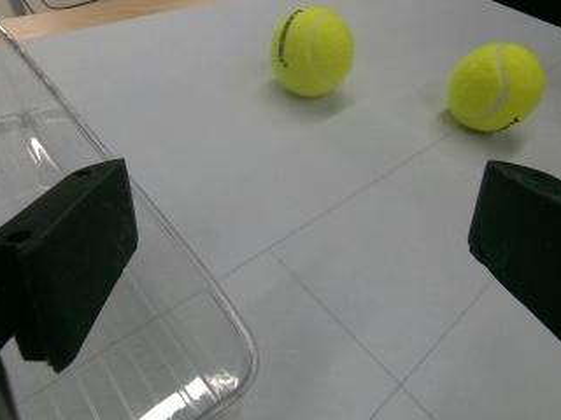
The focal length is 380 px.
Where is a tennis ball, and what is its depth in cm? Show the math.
Location: (497, 83)
Endpoints: (497, 42), (497, 130)
Size in pixels = 130 - 42 = 88 px
True size ~ 6.4 cm
Depth = focal length * true size / size in pixels = 380 * 6.4 / 88 = 27.6 cm
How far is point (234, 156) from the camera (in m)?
0.251
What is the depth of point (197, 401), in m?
0.148
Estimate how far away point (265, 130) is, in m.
0.275
